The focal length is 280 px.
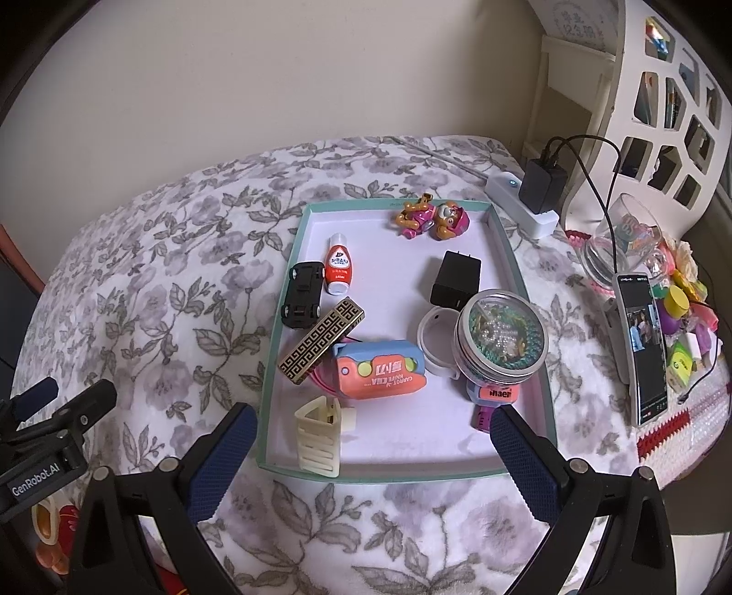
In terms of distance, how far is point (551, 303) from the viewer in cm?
26.5

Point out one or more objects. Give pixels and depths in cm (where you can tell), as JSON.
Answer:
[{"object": "black toy car", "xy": [302, 293], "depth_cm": 26.0}, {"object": "phone", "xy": [643, 348]}, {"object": "orange-blue toy", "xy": [378, 371], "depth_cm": 20.1}, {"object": "teal-rimmed tray", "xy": [519, 289]}, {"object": "glass jar", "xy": [618, 243]}, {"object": "small red-white bottle", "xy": [339, 270], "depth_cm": 27.3}]

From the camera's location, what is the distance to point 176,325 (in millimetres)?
285

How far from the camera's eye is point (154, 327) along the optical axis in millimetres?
286

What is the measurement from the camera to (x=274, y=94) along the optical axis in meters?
0.394

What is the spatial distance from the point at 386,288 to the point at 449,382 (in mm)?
113

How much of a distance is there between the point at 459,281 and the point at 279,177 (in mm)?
357

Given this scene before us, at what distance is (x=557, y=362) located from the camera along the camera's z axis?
23.1 centimetres

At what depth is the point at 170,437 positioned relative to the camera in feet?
0.712

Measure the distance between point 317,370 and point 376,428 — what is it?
2.69 inches

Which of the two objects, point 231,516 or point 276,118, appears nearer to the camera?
point 231,516

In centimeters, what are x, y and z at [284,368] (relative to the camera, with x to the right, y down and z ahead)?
(-6.8, 3.6, 21.4)

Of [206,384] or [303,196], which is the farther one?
[303,196]

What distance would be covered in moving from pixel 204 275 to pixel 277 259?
0.347 feet

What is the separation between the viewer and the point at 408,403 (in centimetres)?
22.4

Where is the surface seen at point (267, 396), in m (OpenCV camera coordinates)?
(-0.090, 0.064, 0.229)

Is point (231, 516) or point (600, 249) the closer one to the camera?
point (231, 516)

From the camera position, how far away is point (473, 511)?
176 millimetres
